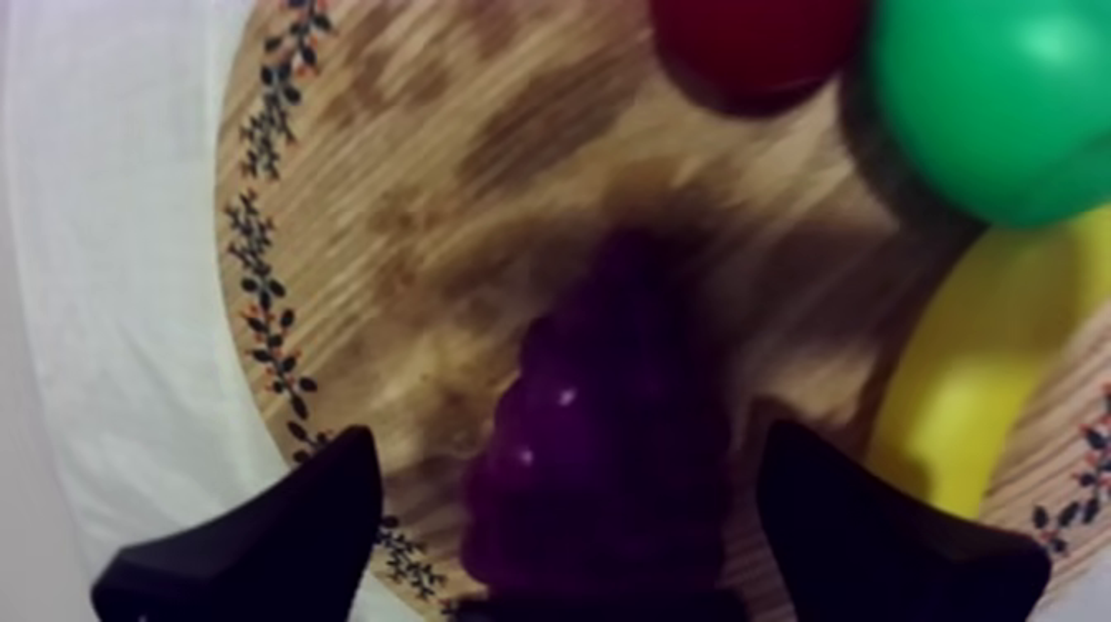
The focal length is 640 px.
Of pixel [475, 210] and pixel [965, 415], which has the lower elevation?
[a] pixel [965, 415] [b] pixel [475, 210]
b
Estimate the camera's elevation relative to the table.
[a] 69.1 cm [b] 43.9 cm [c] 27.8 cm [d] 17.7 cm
d
